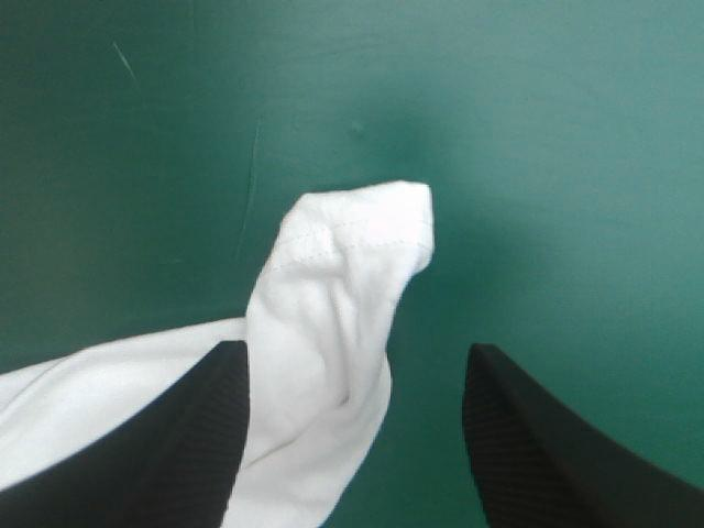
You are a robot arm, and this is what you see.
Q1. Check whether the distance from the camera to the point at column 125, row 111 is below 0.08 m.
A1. no

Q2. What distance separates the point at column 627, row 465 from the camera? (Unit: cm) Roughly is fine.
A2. 7 cm

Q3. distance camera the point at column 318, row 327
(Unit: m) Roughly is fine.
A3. 0.16 m

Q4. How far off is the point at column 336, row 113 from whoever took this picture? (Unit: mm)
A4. 168 mm

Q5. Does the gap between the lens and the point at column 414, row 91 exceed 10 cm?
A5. yes

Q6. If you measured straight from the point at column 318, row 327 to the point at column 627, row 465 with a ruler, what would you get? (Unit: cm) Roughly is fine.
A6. 10 cm

